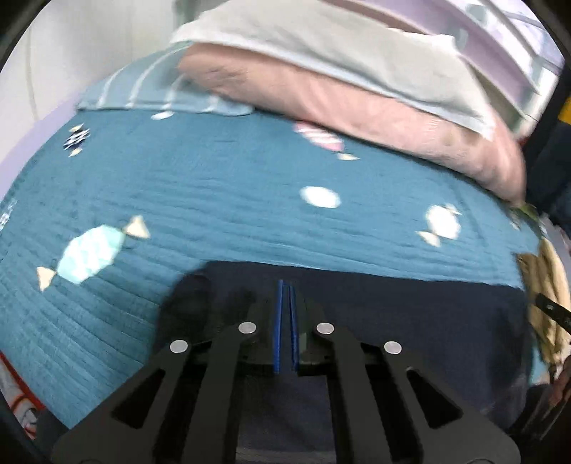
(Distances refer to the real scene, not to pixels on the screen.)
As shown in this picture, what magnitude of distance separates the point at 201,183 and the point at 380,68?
364mm

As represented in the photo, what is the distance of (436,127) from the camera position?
1.060 feet

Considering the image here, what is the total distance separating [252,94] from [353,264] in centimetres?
32.8

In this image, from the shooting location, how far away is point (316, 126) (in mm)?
374

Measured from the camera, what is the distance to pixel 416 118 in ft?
1.071

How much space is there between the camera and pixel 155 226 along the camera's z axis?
0.616ft

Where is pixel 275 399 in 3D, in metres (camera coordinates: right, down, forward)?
(-0.007, 0.111, 0.114)

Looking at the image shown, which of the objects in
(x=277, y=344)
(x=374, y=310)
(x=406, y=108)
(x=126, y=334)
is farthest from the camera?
(x=406, y=108)

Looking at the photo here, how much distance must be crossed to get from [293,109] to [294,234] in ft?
0.841

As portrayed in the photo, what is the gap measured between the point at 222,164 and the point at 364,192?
0.191 meters

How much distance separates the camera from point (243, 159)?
27.4cm

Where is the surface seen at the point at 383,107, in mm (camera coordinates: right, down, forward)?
(179, -227, 327)

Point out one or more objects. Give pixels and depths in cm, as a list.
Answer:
- teal bedspread (232, 193): 23.3 cm
- dark navy garment (410, 314): 17.3 cm
- pink pillow (357, 100): 32.5 cm

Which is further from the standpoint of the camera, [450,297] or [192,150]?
[192,150]

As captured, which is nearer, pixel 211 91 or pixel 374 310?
pixel 374 310

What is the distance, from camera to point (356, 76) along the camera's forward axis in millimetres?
303

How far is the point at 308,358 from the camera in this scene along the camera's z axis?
68 millimetres

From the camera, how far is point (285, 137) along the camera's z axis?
328mm
